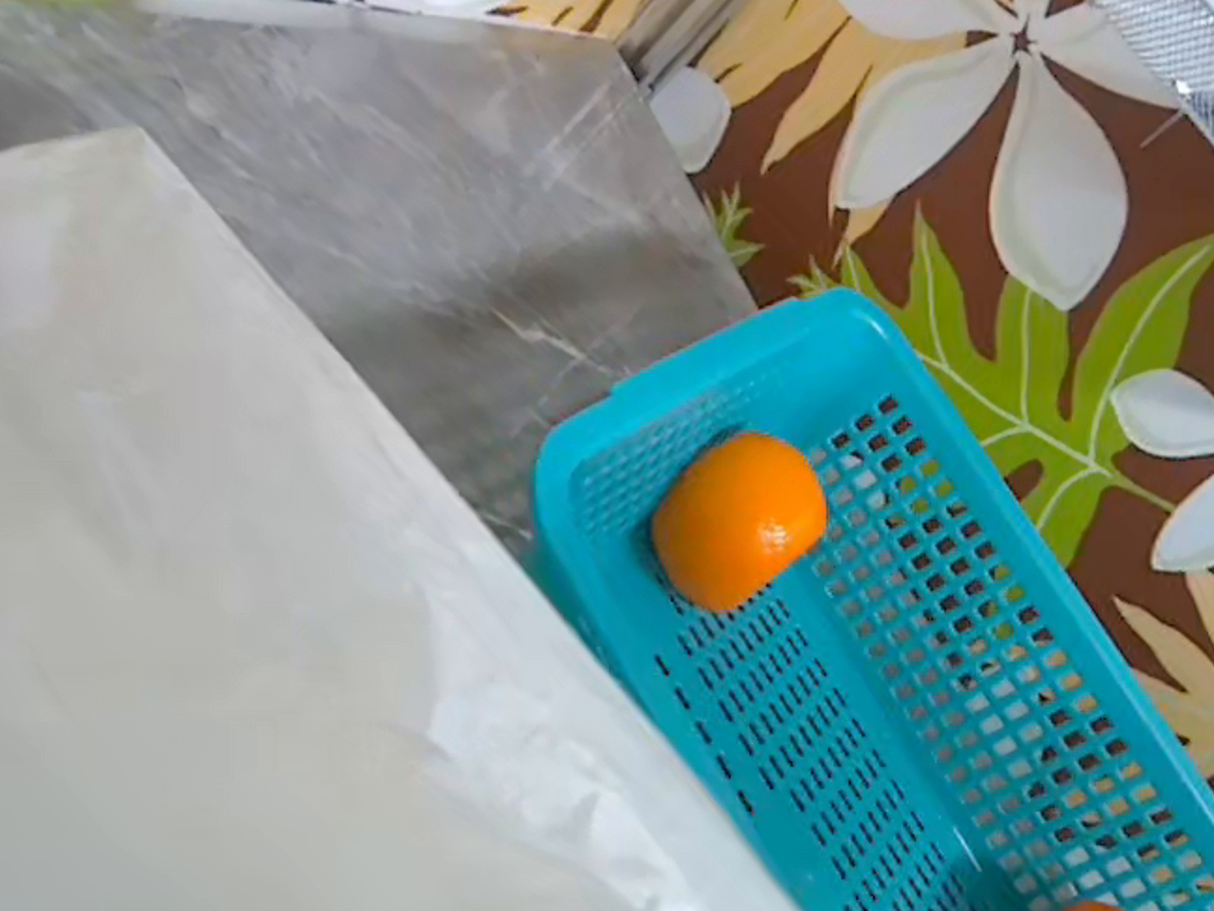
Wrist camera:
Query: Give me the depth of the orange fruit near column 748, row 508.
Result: 20.3 in
